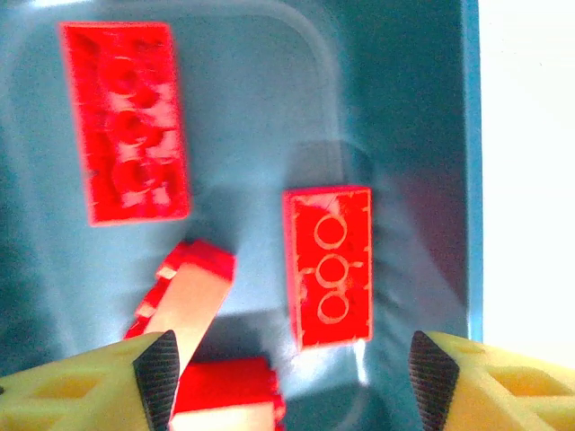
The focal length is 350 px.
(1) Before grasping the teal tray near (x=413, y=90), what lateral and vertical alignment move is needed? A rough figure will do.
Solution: 4 centimeters right, 6 centimeters up
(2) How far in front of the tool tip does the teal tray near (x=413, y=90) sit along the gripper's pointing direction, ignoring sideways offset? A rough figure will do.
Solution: 5 centimeters
